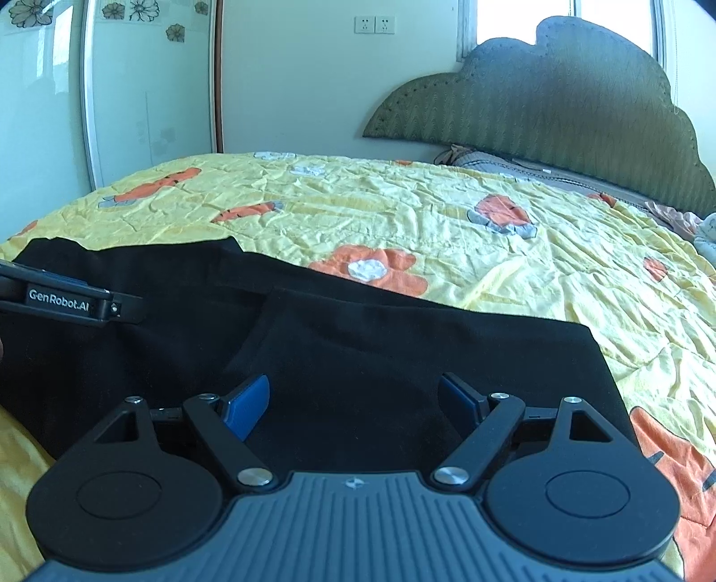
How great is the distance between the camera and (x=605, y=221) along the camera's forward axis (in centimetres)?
47.6

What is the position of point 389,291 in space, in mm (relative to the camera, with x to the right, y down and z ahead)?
(26, -6, 239)

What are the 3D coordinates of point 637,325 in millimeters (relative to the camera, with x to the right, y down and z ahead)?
(260, 23, 226)

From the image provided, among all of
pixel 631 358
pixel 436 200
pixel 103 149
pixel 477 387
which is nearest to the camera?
pixel 477 387

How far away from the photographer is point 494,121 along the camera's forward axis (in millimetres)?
1185

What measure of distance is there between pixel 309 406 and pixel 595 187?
1497mm

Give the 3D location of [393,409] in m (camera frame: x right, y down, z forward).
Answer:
(0.019, 0.053, 0.156)

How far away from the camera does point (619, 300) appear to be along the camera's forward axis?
0.257 metres

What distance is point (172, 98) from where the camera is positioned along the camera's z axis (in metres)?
1.048

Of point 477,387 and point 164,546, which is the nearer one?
point 164,546

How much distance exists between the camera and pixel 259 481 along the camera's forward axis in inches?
2.16

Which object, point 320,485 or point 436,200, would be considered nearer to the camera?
point 320,485

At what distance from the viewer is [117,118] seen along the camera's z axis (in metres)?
0.801

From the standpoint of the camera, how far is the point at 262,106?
1.359 meters

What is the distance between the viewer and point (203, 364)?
17.1 cm

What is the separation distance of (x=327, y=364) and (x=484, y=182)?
22.66 inches

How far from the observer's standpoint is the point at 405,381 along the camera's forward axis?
17.2 centimetres

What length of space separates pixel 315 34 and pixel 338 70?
0.219 m

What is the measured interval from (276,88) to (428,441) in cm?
161.1

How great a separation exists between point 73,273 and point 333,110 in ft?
4.521

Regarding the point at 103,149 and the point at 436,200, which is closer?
the point at 436,200

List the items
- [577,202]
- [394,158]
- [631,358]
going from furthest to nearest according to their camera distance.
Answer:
[394,158], [577,202], [631,358]

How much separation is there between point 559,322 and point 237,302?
23.1cm
